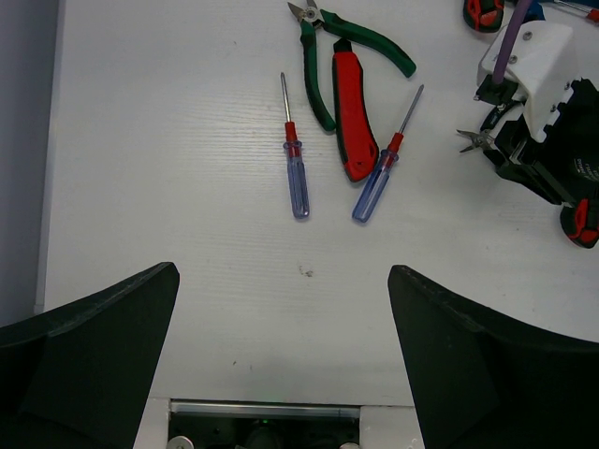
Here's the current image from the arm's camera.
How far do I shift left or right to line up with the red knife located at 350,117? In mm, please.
About 61 millimeters to the right.
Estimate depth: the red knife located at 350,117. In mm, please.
Approximately 378 millimeters.
